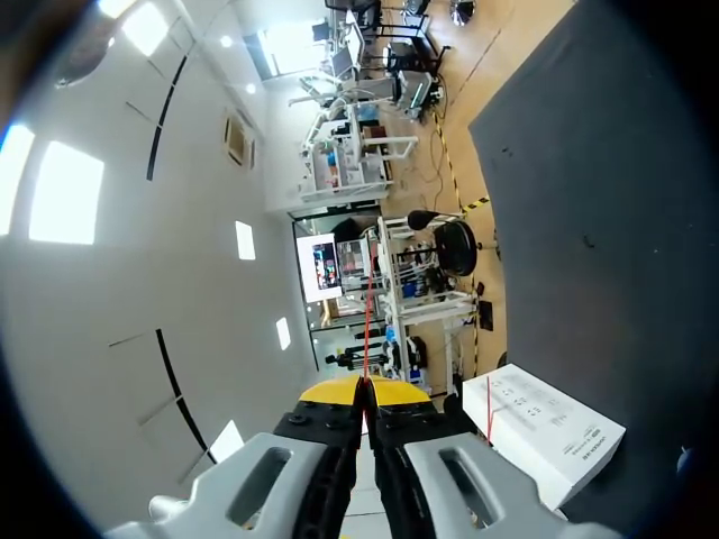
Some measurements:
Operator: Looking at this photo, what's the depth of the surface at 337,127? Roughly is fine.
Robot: 4.3 meters
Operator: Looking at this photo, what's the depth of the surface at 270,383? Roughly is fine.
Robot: 3.4 meters
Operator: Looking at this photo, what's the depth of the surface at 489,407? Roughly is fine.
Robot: 0.3 meters
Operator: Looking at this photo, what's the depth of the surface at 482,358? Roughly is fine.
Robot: 1.9 meters
